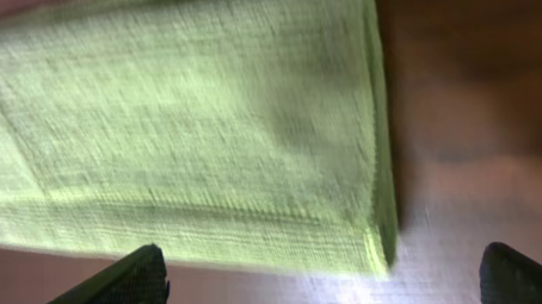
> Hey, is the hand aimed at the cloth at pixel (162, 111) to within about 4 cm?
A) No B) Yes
A)
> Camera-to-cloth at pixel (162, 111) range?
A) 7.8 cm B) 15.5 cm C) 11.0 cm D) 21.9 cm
B)
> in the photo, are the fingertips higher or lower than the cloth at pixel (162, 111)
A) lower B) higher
A)
